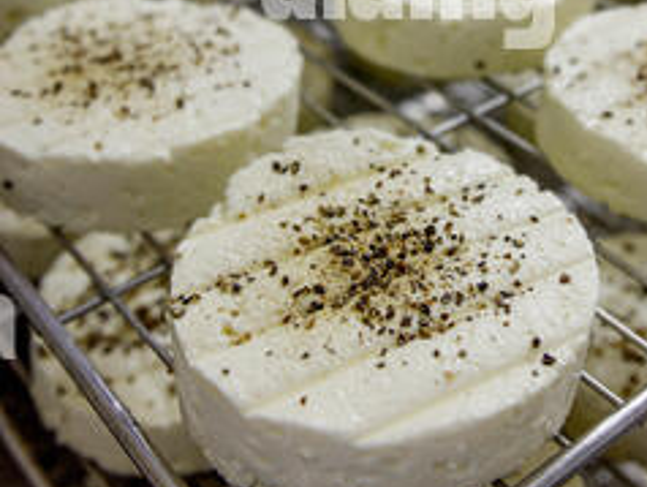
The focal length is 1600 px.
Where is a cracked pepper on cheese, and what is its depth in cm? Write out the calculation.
Location: (379, 322)
Edge pixels: (178, 360), (591, 284)
Apparent size = √((591 - 178)² + (360 - 284)²) = 420 px
Real size ≈ 11.9 cm
Distance from the camera = focal length × real size / apparent size = 1600 × 11.9 / 420 = 45.3 cm
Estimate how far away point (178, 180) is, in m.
0.50
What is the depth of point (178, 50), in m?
0.53
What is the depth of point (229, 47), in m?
0.54
